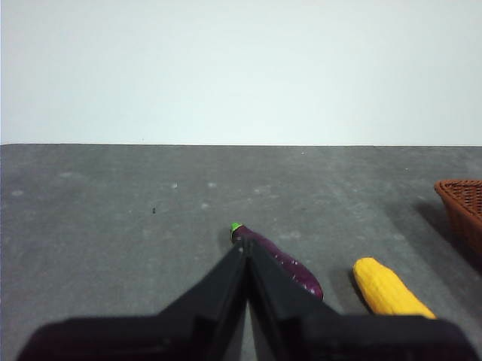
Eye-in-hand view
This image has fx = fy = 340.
Input: What direction should the gripper shift laterally to get farther from the yellow corn cob at [385, 293]?
Output: Left.
Input: If a person nudged the purple eggplant at [298, 272] into line with the gripper, toward which side of the image would they nudge it?
Output: Left.
Input: robot gripper, reach the purple eggplant at [298, 272]: which vertical image direction?
Output: Down.
Input: Which vertical direction, in this photo, should the gripper move to close the distance between itself and the yellow corn cob at [385, 293]?
Output: Down.
